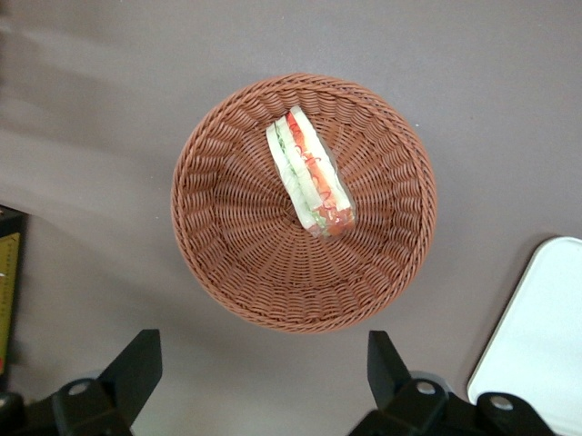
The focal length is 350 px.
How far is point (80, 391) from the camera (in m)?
0.102
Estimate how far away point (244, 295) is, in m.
0.436
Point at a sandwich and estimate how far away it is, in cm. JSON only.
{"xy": [309, 177], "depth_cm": 32.4}
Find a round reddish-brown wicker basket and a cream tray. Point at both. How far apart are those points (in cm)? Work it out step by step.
Round reddish-brown wicker basket: at (210, 246), depth: about 43.5 cm
Cream tray: at (541, 336), depth: about 46.4 cm
Offset in the image plane: about 44.8 cm
Depth offset = 46.4 - 43.5 = 2.9 cm
Distance = sqrt(offset in the image plane^2 + depth offset^2) = sqrt(44.8^2 + 2.9^2) = 44.9 cm
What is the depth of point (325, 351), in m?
0.493
